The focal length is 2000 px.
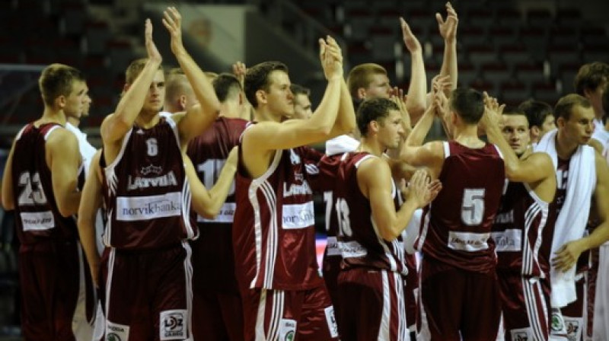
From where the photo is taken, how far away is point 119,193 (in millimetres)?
12299

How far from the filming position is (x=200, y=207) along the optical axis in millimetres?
12621

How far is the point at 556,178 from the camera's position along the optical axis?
14.9m

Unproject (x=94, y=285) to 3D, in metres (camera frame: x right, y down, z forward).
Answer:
(-1.52, 0.84, 14.46)

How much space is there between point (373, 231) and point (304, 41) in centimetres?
2443

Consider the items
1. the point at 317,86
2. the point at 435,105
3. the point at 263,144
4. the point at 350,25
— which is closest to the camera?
the point at 263,144

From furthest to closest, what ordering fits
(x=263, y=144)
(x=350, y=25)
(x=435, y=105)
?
(x=350, y=25), (x=435, y=105), (x=263, y=144)

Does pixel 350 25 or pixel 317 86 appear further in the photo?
pixel 350 25

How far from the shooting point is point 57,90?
47.0 ft

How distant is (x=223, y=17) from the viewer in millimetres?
35603

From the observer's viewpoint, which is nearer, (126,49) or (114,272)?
(114,272)

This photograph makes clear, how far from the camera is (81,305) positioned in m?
14.4

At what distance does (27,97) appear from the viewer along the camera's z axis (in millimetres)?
27743

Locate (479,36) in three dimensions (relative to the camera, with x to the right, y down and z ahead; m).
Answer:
(3.56, -2.74, 40.66)

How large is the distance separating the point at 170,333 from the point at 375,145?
1.87 meters

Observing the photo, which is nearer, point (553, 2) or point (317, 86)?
point (317, 86)

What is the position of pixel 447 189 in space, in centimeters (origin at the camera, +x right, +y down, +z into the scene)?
(93, 13, 1290)

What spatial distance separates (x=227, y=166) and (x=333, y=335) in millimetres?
1615

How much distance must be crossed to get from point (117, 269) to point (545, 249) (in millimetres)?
3374

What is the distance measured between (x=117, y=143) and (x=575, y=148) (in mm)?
4112

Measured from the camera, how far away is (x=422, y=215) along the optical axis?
1368 centimetres

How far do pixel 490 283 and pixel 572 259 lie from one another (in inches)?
66.1

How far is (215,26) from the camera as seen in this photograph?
33.8 metres
